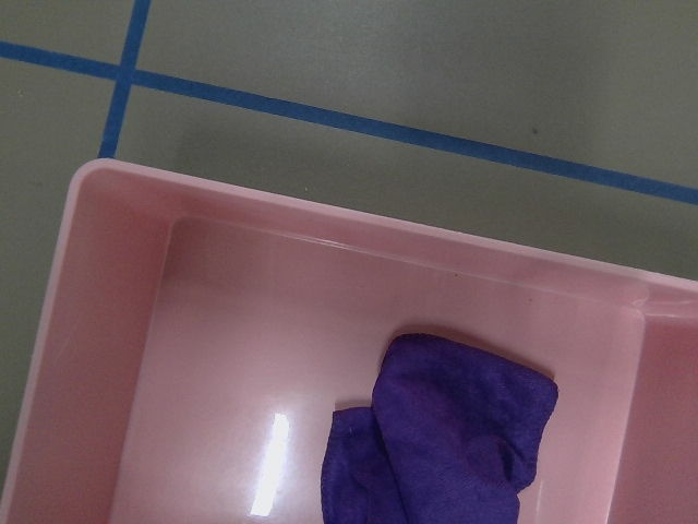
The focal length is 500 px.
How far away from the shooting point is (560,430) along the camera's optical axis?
315 mm

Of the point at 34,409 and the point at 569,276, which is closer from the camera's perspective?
the point at 34,409

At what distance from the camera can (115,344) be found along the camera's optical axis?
0.272m

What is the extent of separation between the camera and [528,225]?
0.320 meters

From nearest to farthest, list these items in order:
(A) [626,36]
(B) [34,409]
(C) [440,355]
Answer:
(B) [34,409]
(C) [440,355]
(A) [626,36]

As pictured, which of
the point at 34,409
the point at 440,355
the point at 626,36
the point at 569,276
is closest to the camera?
the point at 34,409

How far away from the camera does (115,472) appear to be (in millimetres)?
304

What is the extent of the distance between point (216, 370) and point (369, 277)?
0.110 metres

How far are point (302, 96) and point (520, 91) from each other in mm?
139

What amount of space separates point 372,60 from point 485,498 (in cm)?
26.4

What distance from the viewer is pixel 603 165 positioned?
0.322 metres

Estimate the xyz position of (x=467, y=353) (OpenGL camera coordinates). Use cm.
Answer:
(7.1, -5.6, -30.6)

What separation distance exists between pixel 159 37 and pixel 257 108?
78 millimetres

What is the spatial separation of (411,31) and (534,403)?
0.802ft

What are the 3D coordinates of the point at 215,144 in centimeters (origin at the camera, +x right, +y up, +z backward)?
(-8.5, 7.3, -31.9)

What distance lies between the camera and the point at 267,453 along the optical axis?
1.020 ft

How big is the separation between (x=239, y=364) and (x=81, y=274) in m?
0.115

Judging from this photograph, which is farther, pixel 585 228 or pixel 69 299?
pixel 585 228

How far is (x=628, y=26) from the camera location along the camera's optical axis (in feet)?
1.065

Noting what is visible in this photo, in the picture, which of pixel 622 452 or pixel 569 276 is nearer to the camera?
pixel 569 276

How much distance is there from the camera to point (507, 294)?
0.316 meters

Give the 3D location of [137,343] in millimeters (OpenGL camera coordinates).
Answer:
(-126, -49, -300)

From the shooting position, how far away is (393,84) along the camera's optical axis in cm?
32.2
